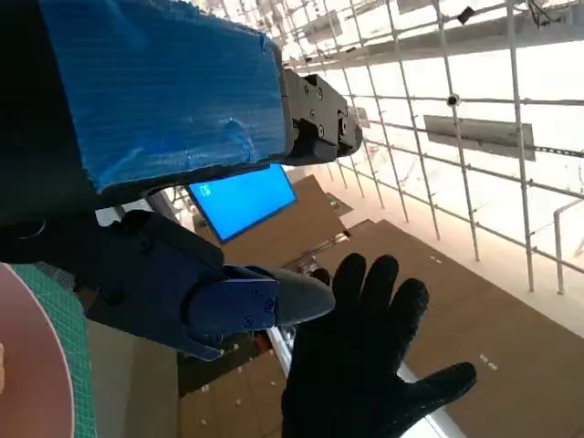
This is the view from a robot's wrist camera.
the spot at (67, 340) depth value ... 44.1 cm.
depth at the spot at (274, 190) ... 137.1 cm.
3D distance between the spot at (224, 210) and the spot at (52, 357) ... 105.5 cm.
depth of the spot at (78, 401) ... 40.5 cm.
